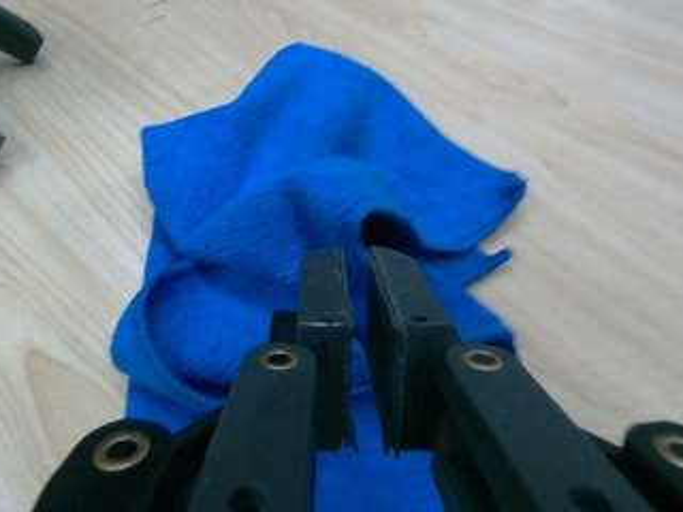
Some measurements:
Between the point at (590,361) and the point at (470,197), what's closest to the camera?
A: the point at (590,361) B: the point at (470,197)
A: the point at (590,361)
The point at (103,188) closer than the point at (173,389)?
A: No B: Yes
A: No
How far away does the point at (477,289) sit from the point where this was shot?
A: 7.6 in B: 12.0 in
A: 7.6 in
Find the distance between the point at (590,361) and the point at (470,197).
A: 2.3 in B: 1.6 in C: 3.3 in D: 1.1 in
C: 3.3 in
